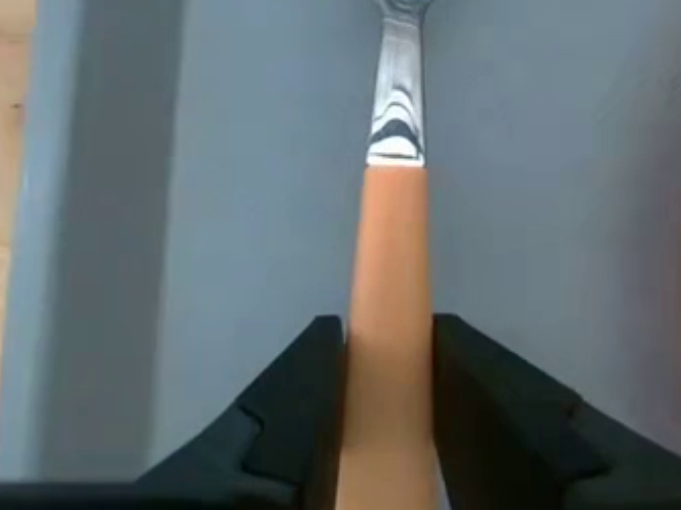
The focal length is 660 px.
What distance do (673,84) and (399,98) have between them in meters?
0.063

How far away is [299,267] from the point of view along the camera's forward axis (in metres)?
0.138

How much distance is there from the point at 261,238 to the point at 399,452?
0.061 m

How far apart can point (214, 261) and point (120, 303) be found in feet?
0.072

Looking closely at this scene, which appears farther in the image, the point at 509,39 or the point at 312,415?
the point at 509,39

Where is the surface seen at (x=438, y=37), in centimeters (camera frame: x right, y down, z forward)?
(2.1, -4.7, 14.0)

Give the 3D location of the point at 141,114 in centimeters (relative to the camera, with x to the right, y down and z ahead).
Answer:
(-4.1, -2.9, 13.4)

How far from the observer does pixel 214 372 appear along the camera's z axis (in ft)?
0.445

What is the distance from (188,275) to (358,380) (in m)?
0.057

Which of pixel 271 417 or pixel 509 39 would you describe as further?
pixel 509 39

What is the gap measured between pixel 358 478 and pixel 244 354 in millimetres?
47

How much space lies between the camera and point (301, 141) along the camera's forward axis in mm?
143

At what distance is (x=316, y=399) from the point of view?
2.90 inches

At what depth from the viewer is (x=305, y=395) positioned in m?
0.074

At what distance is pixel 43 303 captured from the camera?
114 millimetres

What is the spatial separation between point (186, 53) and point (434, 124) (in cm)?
5.7

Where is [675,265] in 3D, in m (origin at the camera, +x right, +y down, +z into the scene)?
(0.066, 0.002, 0.132)

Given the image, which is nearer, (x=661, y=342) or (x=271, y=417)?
(x=271, y=417)

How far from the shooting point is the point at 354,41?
0.142 metres

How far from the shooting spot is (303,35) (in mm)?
144

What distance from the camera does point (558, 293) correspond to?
0.442 feet
